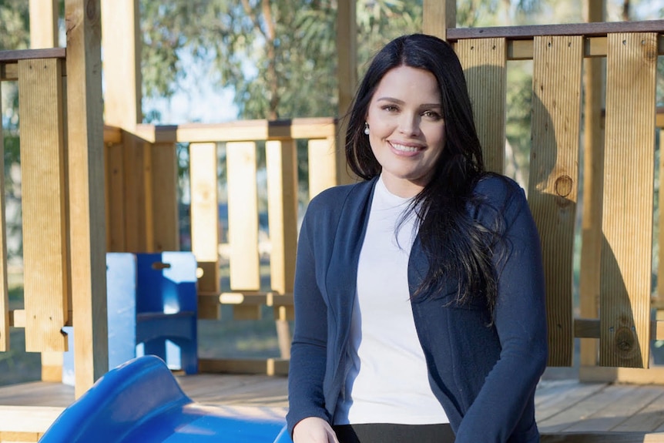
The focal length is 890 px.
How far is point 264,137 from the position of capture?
4746mm

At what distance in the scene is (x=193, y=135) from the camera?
4.80m

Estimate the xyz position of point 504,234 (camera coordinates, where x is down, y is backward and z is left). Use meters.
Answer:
(0.03, -2.01, -0.39)

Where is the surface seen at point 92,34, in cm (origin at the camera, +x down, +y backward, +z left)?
(-63, -298, 80)

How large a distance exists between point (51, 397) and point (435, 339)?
2623mm

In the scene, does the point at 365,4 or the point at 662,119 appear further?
the point at 365,4

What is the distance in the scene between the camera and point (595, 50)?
258 centimetres

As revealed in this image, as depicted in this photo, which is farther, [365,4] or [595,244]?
[365,4]

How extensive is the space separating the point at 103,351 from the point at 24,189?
621 millimetres

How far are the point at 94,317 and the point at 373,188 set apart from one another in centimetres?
123

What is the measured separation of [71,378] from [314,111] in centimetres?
779

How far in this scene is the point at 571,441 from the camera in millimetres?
2570

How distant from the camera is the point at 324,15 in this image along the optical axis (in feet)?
35.2

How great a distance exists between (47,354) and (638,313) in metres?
3.09

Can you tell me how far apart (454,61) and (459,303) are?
22.6 inches

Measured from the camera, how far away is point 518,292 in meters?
1.97

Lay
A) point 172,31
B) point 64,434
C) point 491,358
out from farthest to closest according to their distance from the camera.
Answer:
point 172,31 > point 64,434 > point 491,358

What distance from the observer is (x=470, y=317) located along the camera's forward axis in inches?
79.5

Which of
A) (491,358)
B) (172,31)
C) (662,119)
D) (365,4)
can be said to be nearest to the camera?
(491,358)

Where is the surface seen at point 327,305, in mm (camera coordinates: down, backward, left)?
(205, -2174, 10)

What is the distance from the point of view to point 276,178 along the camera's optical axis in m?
4.87

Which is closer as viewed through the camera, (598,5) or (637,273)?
(637,273)

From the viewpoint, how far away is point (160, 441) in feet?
8.55
